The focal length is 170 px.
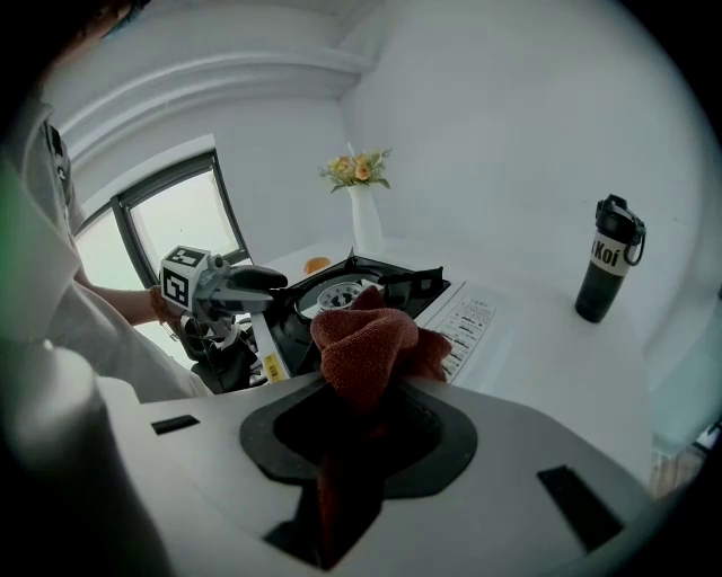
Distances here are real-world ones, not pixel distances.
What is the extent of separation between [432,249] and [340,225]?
1048 mm

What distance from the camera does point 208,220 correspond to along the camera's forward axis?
1.078 m

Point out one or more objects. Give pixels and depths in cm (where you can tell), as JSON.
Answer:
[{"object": "dark bottle", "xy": [610, 259]}, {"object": "rust-red cloth", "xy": [363, 352], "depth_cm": 8.3}, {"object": "portable stove", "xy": [398, 285], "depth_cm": 22.4}]

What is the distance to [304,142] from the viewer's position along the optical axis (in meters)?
1.015

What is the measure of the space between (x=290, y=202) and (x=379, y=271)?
118.4cm

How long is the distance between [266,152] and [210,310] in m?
1.268

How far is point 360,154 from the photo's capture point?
387 millimetres

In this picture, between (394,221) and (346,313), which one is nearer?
(346,313)

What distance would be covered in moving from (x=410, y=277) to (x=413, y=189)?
992 millimetres

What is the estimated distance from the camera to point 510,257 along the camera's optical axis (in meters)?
0.676

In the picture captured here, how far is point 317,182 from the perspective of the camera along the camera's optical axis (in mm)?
1188

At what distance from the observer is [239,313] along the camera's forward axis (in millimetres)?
227

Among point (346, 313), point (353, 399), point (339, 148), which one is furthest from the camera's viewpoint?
point (339, 148)

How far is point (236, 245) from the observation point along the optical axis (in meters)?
1.289

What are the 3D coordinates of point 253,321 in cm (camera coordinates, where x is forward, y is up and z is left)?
(22.4, -5.2, 15.6)

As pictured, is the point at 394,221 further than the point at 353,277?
Yes

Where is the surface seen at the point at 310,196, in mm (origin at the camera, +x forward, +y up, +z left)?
(1203, 698, 376)

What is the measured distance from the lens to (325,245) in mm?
844
